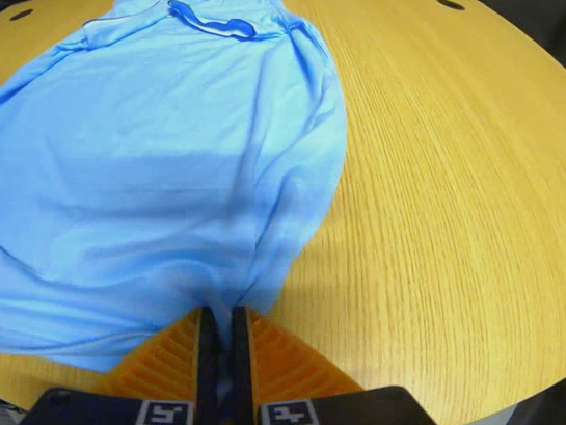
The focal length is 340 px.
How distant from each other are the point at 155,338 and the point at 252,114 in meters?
0.18

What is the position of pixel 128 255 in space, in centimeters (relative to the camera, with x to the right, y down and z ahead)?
(-8.1, 2.8, 16.3)

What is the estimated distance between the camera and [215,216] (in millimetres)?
183

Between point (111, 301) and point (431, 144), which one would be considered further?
point (431, 144)

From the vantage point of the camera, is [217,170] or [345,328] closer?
[345,328]

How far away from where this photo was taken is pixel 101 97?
0.24 meters

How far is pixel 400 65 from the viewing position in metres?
0.29

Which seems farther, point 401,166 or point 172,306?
point 401,166

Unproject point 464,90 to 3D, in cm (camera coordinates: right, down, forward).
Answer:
(19.1, -12.7, 28.1)

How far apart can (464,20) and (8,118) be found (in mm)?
652

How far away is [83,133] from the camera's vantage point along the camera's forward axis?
0.692 feet

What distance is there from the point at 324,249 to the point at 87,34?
1.137 ft

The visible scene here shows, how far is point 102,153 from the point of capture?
20.2 cm

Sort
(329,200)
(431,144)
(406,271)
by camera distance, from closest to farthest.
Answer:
(406,271)
(329,200)
(431,144)

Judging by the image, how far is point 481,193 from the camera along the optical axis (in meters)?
0.21

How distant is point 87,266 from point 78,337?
0.04 metres

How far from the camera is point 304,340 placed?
0.15 m

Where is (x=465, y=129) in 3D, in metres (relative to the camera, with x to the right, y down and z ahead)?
(0.160, -0.072, 0.248)

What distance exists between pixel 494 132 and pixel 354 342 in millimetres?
234

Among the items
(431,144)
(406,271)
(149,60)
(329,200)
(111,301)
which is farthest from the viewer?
(149,60)

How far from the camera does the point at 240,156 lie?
0.21m

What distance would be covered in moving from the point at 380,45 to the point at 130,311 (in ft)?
1.20

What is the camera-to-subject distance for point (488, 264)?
0.591ft
